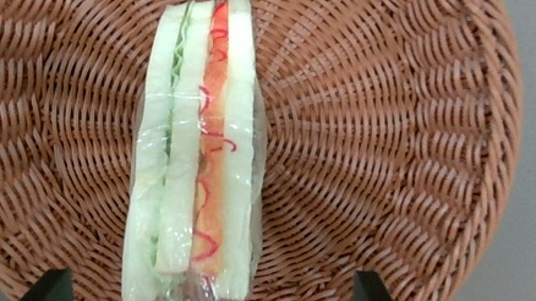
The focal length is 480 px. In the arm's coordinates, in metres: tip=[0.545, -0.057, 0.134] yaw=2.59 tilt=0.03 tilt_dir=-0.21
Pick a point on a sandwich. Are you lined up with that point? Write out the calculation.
Sandwich: at (198, 180)
Going straight down, the gripper lands at: (219, 262)
Offset right in the picture ≈ -0.009 m
Offset up in the picture ≈ 0.026 m
Picture right, in the arm's axes = (cos(yaw), sin(yaw)) = (cos(2.59), sin(2.59)) = (-0.852, 0.524)
Picture up, in the arm's axes = (-sin(yaw), cos(yaw)) = (-0.524, -0.852)
Move = offset right * picture right + offset up * picture up = -0.009 * (-0.852, 0.524) + 0.026 * (-0.524, -0.852) = (-0.006, -0.027) m
Target = tip + move = (0.545, -0.057) + (-0.006, -0.027) = (0.539, -0.084) m
Distance to move = sqrt((-0.006)^2 + (-0.027)^2) = 0.028 m
Lined up (within 0.02 m)? 0.028 >= 0.02, so no
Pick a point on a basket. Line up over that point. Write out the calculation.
Basket: at (408, 133)
Going straight down, the gripper lands at: (219, 262)
Offset right in the picture ≈ 0.101 m
Offset up in the picture ≈ 0.027 m
Picture right, in the arm's axes = (cos(yaw), sin(yaw)) = (cos(2.59), sin(2.59)) = (-0.852, 0.524)
Picture up, in the arm's axes = (-sin(yaw), cos(yaw)) = (-0.524, -0.852)
Move = offset right * picture right + offset up * picture up = 0.101 * (-0.852, 0.524) + 0.027 * (-0.524, -0.852) = (-0.100, 0.030) m
Target = tip + move = (0.545, -0.057) + (-0.100, 0.030) = (0.445, -0.027) m
Distance to move = sqrt((-0.100)^2 + 0.030^2) = 0.104 m
Already lined up (within 0.02 m)? 0.104 >= 0.02, so no
